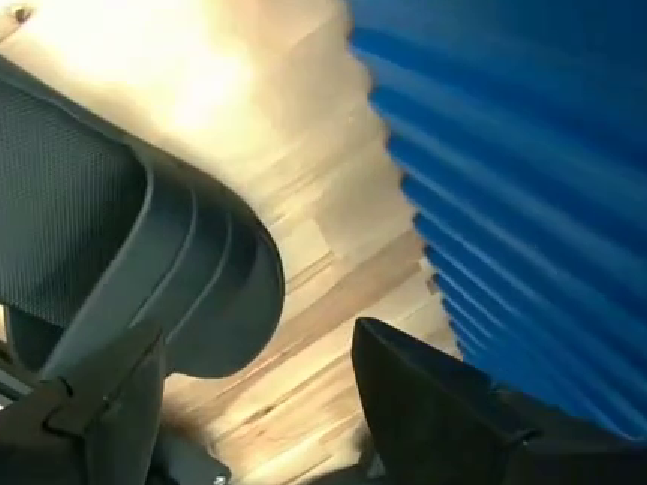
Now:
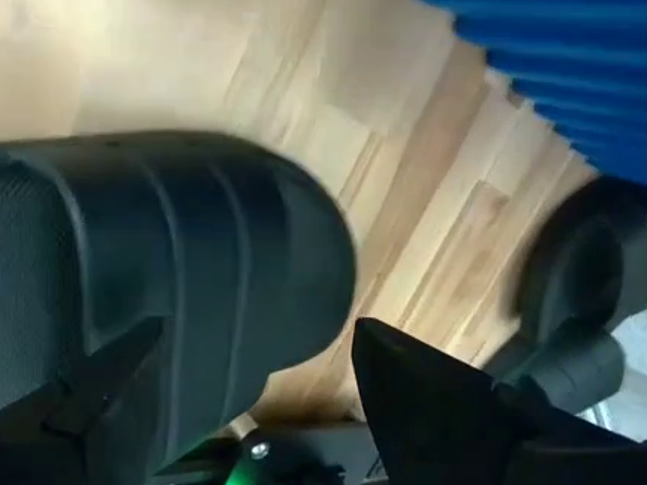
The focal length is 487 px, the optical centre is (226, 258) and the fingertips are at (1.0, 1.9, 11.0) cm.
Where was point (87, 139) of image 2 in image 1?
[162, 156]
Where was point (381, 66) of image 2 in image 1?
[358, 214]
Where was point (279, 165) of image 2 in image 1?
[264, 236]
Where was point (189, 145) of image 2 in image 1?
[220, 192]
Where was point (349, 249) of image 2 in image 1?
[277, 319]
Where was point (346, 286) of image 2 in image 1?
[260, 340]
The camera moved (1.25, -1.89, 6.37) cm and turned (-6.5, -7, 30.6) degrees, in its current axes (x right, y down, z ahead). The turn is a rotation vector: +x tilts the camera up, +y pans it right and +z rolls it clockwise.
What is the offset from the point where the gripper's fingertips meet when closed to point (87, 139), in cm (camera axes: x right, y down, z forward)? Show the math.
Match in image 1: (162, 156)
Lens distortion: small
Corrected for the turn = (162, 156) rotated by (6.5, 7, -30.6) degrees = (160, 134)
Disparity in x = 160 − 87 = 73 px
Pixels from centre = 160 − 226 = -66 px
Depth = (focal length × move right − pixels from centre × move ahead) / disparity = (487 × 1.25 − (-66) × 6.37) / 73 = (608.75 − (-420.42)) / 73 = 1029.17 / 73 = 14.1 cm
Right of the camera = (x − centre x) × depth / focal length = (87 − 226) × 14.1 / 487 = -4.0 cm
Down from the camera = (y − centre y) × depth / focal length = (139 − 258) × 14.1 / 487 = -3.4 cm
Offset = (right, down, depth) − fingertips = (-4.0, -3.4, 14.1) − (1.0, 1.9, 11.0) = (-5.0, -5.3, 3.1) cm
Between the fingers? no
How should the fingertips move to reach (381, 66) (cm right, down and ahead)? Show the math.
Match in image 1: (358, 214)
Lens distortion: small
Corrected for the turn = (358, 214) rotated by (6.5, 7, -30.6) degrees = (367, 76)
Disparity in x = 367 − 381 = -14 px
Pixels from centre = 367 − 226 = 141 px
Depth = (focal length × move right − pixels from centre × move ahead) / disparity = (487 × 1.25 − 141 × 6.37) / (-14) = (608.75 − 898.17) / (-14) = -289.42 / (-14) = 20.7 cm
Right of the camera = (x − centre x) × depth / focal length = (381 − 226) × 20.7 / 487 = 6.6 cm
Down from the camera = (y − centre y) × depth / focal length = (66 − 258) × 20.7 / 487 = -8.2 cm
Offset = (right, down, depth) − fingertips = (6.6, -8.2, 20.7) − (1.0, 1.9, 11.0) = (5.6, -10.1, 9.7) cm
Between the fingers? no
